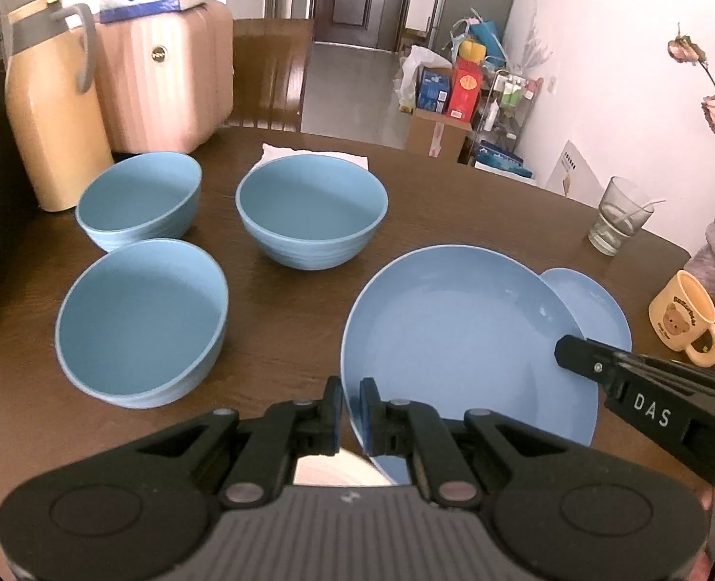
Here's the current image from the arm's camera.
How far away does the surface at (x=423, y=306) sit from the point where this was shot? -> 197 mm from the camera.
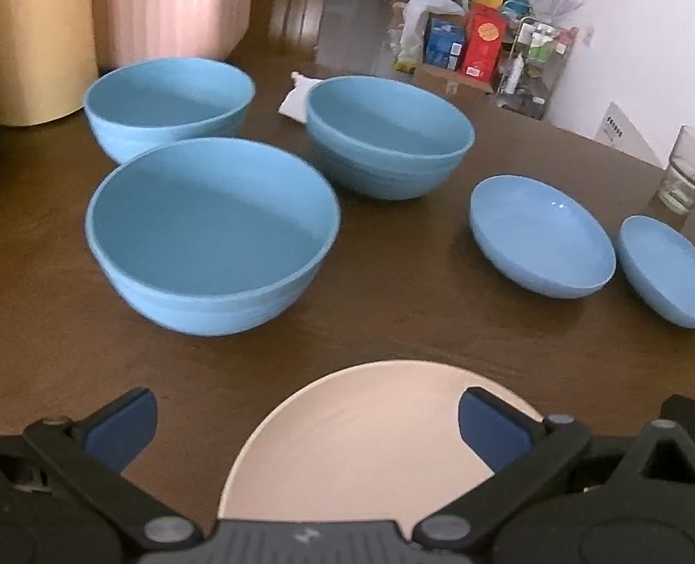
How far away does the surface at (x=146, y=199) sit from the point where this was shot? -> 296 mm from the camera.
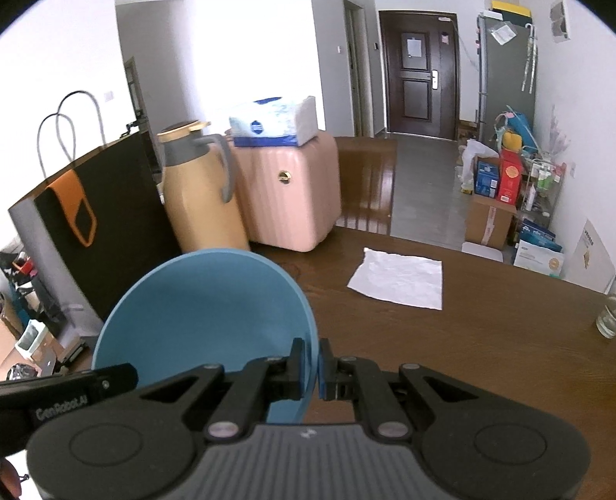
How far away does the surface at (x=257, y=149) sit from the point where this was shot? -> 499 mm from the camera.
